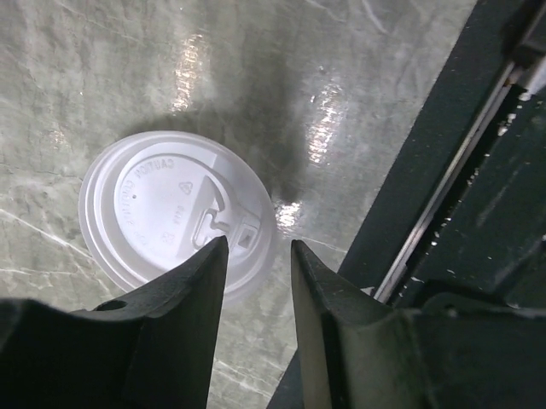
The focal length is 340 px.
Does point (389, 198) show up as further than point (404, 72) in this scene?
Yes

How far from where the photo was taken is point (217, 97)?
0.15m

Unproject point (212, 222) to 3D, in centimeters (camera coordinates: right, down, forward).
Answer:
(-2.9, 0.8, 16.7)

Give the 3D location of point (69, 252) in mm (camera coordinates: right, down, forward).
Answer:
(-111, 25, 181)

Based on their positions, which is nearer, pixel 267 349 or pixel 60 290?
pixel 60 290

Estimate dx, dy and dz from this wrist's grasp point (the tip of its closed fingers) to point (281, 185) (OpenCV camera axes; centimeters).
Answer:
(1.1, -2.8, 1.7)

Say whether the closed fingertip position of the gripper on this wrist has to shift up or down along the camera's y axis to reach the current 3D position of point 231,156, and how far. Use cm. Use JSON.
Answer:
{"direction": "up", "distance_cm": 4.1}

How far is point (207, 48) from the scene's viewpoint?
13.8 cm

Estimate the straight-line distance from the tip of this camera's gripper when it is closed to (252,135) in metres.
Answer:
0.05

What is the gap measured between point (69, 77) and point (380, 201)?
0.512 ft

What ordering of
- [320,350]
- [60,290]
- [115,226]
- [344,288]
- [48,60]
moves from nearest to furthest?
[320,350] → [344,288] → [48,60] → [115,226] → [60,290]

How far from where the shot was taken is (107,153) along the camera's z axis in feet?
0.49

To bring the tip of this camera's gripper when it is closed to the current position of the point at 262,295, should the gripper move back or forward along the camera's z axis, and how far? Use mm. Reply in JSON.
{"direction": "forward", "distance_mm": 49}

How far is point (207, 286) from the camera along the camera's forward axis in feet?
0.35

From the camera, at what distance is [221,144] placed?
156 millimetres

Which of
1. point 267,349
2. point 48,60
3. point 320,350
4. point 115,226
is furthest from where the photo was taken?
point 267,349

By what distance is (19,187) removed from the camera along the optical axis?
16.3cm

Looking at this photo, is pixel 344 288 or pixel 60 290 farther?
pixel 60 290

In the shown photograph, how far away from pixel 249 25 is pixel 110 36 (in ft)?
0.19

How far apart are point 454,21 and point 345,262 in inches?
4.95

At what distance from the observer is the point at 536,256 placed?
0.18m

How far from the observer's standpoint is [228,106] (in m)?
0.15

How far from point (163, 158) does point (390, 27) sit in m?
0.11

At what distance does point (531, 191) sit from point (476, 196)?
27mm

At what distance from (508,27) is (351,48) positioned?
66 millimetres

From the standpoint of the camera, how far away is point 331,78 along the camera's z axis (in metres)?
0.14

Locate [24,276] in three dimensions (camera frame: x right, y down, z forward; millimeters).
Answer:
(-141, 40, 188)
